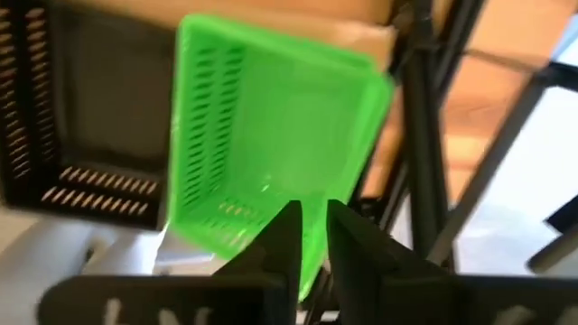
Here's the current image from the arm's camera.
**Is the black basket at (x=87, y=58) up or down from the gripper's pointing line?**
up

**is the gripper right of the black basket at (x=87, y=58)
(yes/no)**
yes

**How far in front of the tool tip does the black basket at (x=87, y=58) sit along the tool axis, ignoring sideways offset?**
148 mm

